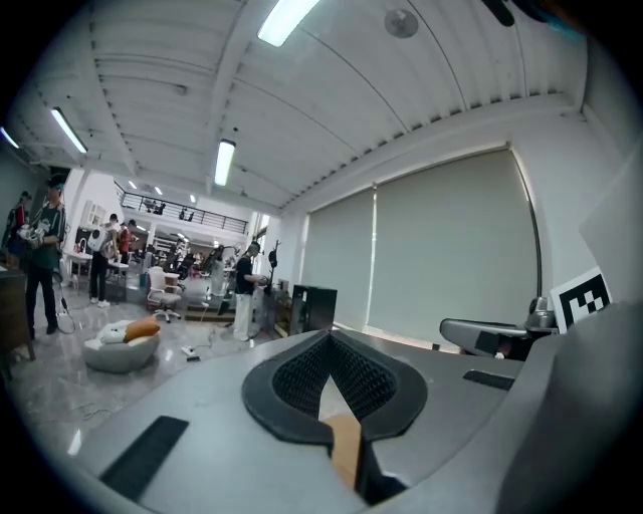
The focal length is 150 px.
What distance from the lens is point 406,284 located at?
148.2 cm

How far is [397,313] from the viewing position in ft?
4.90

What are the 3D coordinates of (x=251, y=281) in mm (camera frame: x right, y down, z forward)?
(-1082, 390, 2063)

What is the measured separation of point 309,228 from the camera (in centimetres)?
318.7

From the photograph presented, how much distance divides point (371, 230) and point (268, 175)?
6.657 feet

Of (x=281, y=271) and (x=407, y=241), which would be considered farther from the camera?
(x=281, y=271)

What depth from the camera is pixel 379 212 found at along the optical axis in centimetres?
189.0

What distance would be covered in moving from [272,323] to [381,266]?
2189mm

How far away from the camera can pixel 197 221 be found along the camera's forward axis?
14.015ft

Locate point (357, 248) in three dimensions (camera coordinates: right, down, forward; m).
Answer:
(0.440, -0.092, 2.109)

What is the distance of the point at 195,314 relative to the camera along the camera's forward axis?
2.24 meters

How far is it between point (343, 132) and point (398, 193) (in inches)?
39.21

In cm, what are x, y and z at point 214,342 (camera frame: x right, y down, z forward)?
(-157.1, 124.3, 167.7)

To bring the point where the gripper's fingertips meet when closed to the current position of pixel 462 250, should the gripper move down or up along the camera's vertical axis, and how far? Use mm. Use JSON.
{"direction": "up", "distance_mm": 94}

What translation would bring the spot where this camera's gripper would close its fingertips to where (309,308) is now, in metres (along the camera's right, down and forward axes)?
(-0.173, 0.504, 1.401)

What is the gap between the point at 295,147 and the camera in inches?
69.82

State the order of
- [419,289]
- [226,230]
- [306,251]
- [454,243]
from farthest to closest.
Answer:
[226,230] → [306,251] → [419,289] → [454,243]

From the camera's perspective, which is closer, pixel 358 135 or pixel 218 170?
pixel 358 135

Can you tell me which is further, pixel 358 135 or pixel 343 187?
pixel 343 187

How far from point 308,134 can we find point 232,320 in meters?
3.39

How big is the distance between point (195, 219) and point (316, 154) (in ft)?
16.30

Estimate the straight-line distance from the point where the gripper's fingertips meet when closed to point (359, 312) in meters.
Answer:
1.96

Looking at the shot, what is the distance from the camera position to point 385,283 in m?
1.68

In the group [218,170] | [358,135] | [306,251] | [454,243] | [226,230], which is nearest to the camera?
[454,243]

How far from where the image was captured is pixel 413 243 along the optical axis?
1486mm

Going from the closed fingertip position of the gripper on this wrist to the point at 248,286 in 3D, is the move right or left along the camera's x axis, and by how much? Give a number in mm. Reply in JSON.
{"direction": "left", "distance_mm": 1150}

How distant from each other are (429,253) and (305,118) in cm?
194.0
